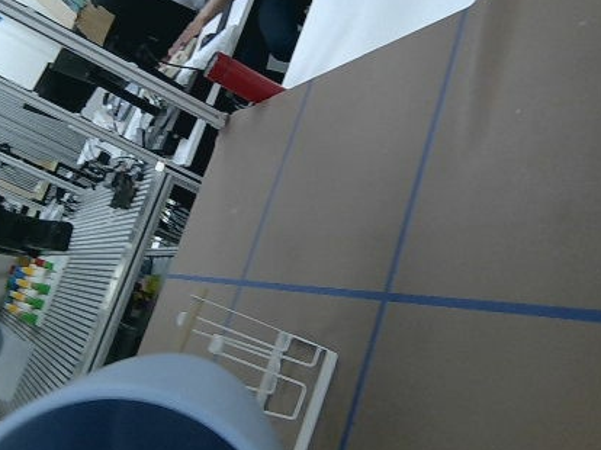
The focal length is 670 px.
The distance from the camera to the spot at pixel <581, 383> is 553mm.
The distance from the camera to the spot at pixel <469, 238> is 724mm.
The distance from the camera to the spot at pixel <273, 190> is 1211mm.
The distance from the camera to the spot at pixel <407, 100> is 937mm.
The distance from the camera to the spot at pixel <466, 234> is 728mm.
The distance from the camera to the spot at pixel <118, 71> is 1476mm.
